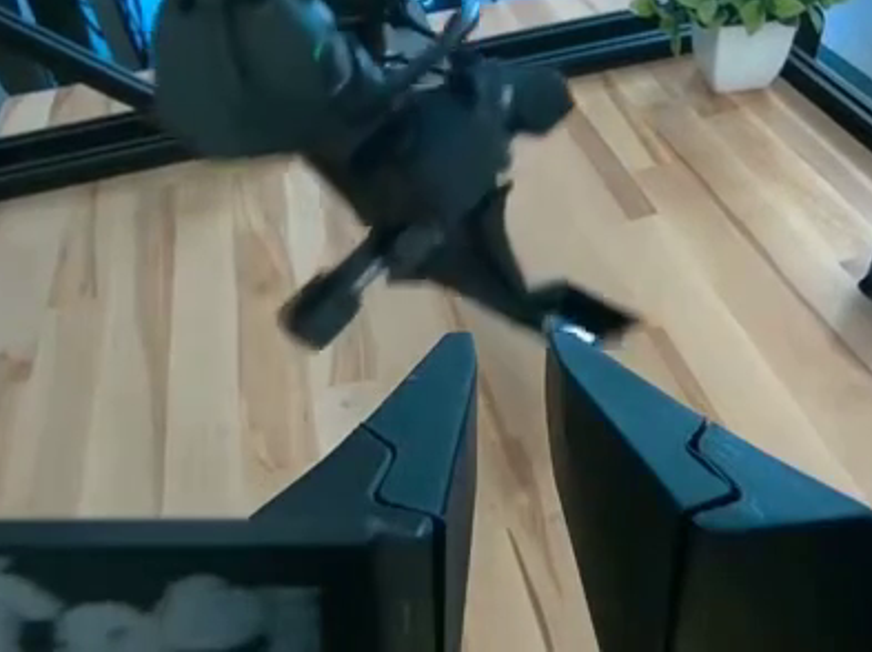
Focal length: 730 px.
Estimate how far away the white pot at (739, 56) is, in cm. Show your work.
True size ≈ 7.0 cm
Opposite edges: (698, 60), (786, 55)
Size in pixels = √((786 − 698)² + (60 − 55)²) = 88 px
Depth = focal length × true size ÷ size in pixels = 730 × 7.0 ÷ 88 = 58.1 cm
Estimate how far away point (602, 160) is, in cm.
57.7
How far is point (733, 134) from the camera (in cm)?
58.9
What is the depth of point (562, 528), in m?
0.36
